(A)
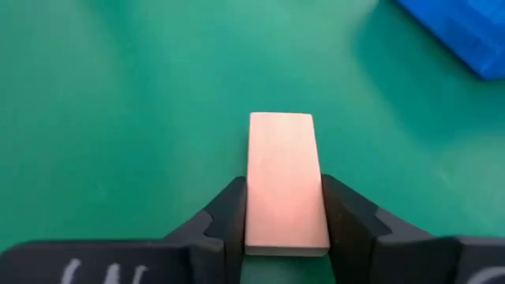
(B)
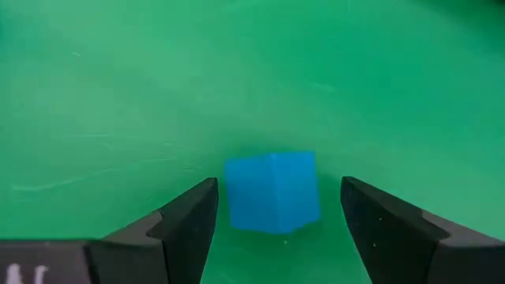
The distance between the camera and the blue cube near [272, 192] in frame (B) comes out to 3.7 inches.
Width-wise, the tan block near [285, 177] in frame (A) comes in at 1.1 inches.
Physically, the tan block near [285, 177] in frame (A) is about 2.3 inches in length.
